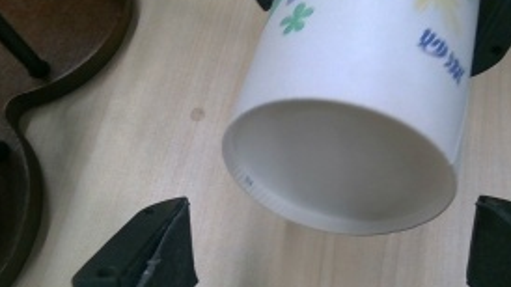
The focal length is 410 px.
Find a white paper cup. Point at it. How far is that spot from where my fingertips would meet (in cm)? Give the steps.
Where the fingertips would meet: at (325, 222), depth ~ 11.4 cm
White paper cup: at (342, 142), depth ~ 8.4 cm
Ahead = object depth - fingertip depth = 8.4 - 11.4 = -3.0 cm
Right of the fingertips ~ 0.1 cm
Down from the fingertips ~ -1.9 cm
Straight-line distance = sqrt(ahead**2 + right**2 + down**2) = sqrt((-3.0)**2 + 0.1**2 + (-1.9)**2) = 3.6 cm
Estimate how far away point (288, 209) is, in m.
0.11
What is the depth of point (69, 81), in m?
0.17
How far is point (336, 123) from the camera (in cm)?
7.9
